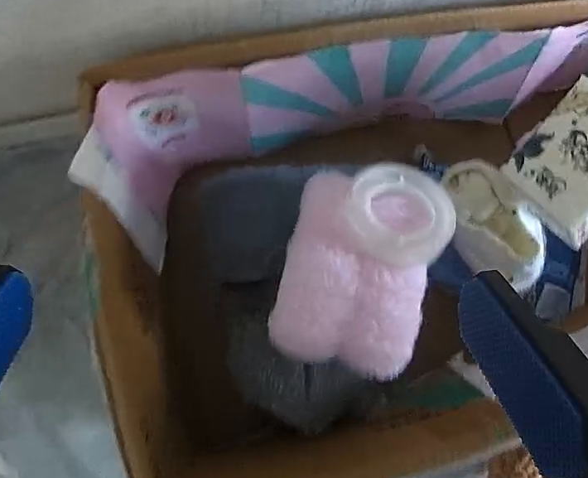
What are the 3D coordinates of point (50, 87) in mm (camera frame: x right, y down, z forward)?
(-117, -70, 217)

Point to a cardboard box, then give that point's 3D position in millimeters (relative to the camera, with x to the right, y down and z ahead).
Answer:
[156,450], at (-54, 90, 194)

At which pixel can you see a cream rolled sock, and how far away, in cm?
(496, 218), 22.8 cm

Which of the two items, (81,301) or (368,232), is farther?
(81,301)

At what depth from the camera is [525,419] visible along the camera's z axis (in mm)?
86

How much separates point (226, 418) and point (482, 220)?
0.163 metres

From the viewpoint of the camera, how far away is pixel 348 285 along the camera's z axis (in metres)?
0.189

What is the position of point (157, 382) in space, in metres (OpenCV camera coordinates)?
(-0.059, 0.066, 0.218)

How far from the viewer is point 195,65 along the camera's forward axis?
0.635ft

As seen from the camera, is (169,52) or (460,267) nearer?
(169,52)

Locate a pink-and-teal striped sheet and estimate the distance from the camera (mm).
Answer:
[380, 94], 249 mm

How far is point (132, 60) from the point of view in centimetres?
18.8

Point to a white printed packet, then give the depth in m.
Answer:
[579,160], 0.202 m

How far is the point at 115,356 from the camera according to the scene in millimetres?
179

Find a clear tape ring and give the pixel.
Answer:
(401,214)

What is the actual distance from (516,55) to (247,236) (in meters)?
0.162

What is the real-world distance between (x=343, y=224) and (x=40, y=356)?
200 millimetres

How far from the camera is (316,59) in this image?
0.671ft

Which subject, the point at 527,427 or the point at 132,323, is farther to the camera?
the point at 132,323

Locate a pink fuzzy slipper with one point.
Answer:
(351, 309)

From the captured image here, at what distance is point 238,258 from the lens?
0.772 ft

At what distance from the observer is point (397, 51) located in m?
0.213

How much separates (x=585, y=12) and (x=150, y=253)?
25.4 centimetres
